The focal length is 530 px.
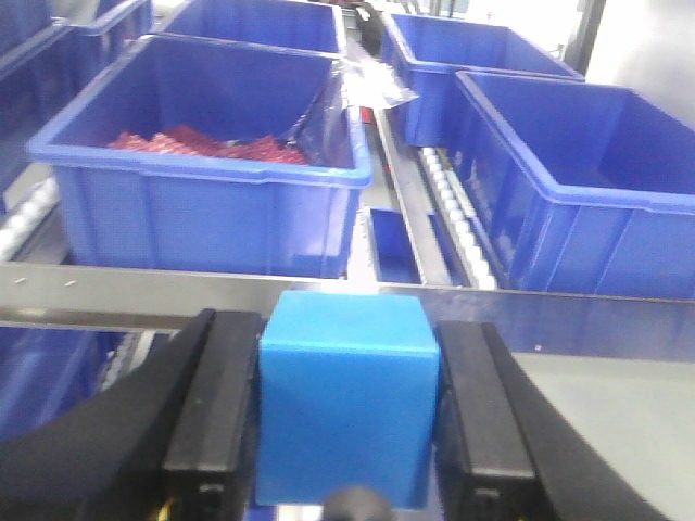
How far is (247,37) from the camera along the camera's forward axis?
4.244ft

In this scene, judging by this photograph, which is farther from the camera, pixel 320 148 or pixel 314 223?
pixel 320 148

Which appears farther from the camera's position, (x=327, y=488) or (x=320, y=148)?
(x=320, y=148)

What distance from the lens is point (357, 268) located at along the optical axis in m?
0.712

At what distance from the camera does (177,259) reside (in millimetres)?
625

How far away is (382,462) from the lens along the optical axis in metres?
0.111

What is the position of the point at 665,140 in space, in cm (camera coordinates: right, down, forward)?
(55.0, -16.0, 89.2)

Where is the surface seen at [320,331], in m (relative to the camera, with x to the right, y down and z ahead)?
(-0.003, 0.019, 0.108)

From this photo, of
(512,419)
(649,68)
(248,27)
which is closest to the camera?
(512,419)

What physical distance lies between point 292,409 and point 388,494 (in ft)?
0.096

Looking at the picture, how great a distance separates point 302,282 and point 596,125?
2.400 feet

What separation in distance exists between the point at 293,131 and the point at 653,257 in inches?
23.35

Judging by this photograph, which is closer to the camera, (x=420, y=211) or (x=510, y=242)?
(x=510, y=242)

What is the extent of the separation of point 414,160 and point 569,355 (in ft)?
2.010

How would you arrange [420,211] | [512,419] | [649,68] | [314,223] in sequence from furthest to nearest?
1. [649,68]
2. [420,211]
3. [314,223]
4. [512,419]

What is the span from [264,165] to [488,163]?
39.9 centimetres

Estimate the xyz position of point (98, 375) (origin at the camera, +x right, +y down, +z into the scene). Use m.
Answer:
(-0.492, 0.289, 1.122)

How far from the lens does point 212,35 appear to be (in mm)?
1277

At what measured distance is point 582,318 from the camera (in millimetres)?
614

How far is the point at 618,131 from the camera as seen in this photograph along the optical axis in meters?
1.020

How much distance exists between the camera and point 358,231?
78.7 cm

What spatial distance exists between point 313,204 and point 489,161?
0.350 metres

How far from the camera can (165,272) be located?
0.623 m
